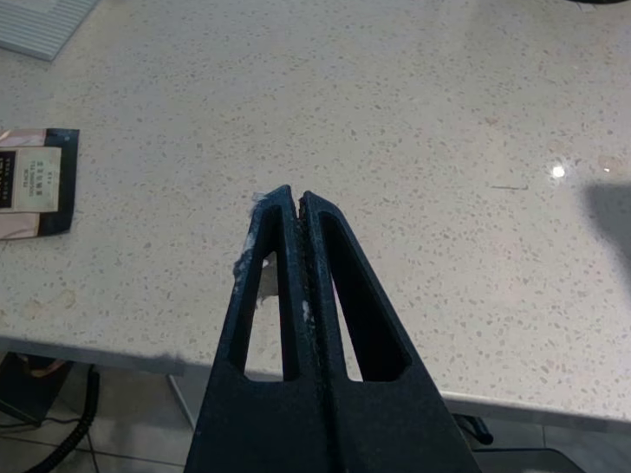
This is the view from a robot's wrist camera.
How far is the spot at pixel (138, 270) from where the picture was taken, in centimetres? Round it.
About 35 cm
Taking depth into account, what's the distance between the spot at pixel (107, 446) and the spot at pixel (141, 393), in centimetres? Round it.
About 12 cm
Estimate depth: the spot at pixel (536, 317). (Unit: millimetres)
About 368 mm
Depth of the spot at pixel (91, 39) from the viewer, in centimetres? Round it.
About 44 cm
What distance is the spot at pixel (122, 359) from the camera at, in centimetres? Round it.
About 33 cm
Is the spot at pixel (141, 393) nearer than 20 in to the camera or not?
No
